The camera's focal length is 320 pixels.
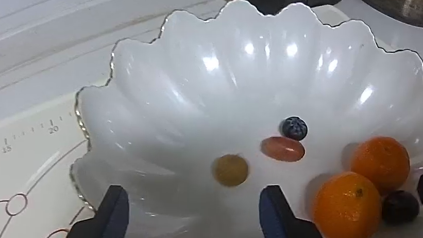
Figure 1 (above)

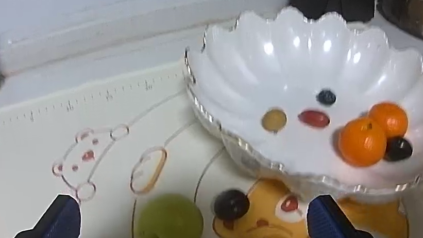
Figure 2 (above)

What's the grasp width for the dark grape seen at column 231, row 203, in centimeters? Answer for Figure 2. 2.9 cm
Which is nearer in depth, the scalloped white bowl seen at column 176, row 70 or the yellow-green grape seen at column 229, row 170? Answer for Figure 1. The yellow-green grape
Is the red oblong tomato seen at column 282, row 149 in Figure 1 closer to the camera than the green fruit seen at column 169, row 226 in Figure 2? No
